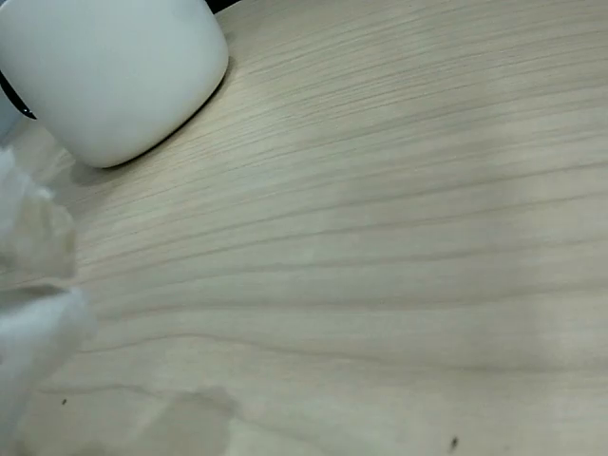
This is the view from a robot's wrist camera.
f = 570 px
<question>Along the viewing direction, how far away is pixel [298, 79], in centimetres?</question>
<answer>Estimated at 16.0 centimetres.</answer>
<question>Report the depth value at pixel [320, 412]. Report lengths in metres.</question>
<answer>Depth: 0.079 metres.</answer>
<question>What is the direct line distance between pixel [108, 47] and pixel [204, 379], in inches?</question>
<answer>About 4.1 inches.</answer>
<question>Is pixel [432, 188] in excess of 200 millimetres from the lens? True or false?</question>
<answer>false</answer>
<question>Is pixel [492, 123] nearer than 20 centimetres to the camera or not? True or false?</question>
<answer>true</answer>
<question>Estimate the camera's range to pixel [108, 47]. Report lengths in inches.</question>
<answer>5.7 inches or so.</answer>
